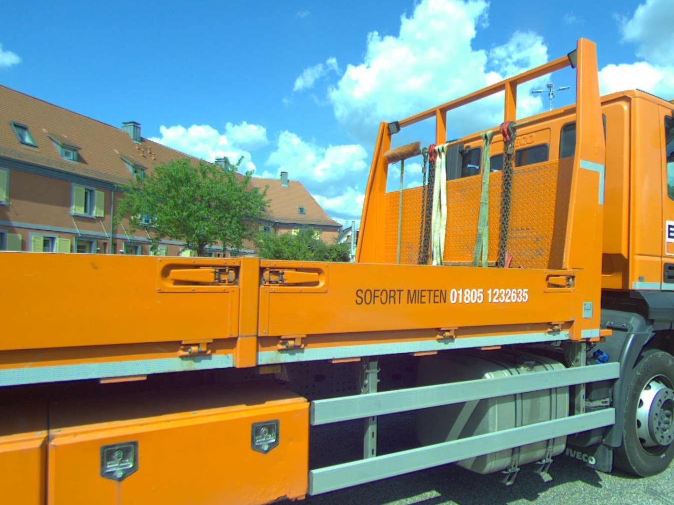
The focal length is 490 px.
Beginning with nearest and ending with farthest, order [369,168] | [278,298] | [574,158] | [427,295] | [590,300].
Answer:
[278,298]
[427,295]
[574,158]
[590,300]
[369,168]

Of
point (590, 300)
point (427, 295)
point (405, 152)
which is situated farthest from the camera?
point (405, 152)

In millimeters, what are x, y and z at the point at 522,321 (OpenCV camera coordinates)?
(1070, 384, 2804)

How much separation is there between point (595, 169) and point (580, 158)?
0.47 feet

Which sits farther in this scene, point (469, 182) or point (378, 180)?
point (378, 180)

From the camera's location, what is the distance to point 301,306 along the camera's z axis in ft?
6.65

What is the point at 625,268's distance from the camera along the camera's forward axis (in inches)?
144

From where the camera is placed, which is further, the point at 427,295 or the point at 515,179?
the point at 515,179

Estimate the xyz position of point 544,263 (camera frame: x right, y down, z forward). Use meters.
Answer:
(1.49, 0.08, 3.51)

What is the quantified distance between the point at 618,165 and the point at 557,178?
534 mm

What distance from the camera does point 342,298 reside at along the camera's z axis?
2.17 m

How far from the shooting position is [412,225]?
4.84 metres

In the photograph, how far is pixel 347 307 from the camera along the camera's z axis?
7.15ft

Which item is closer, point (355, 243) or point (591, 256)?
point (591, 256)

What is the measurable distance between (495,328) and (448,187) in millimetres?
1967

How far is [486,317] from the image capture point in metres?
2.63

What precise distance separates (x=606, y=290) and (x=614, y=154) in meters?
1.03

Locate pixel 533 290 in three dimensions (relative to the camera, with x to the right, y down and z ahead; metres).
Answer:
(1.13, 0.21, 2.82)

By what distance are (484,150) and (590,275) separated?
1635 millimetres

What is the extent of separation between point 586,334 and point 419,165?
2.14 meters

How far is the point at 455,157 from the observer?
512 cm

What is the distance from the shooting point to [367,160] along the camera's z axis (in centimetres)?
513

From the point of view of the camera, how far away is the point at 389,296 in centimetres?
231
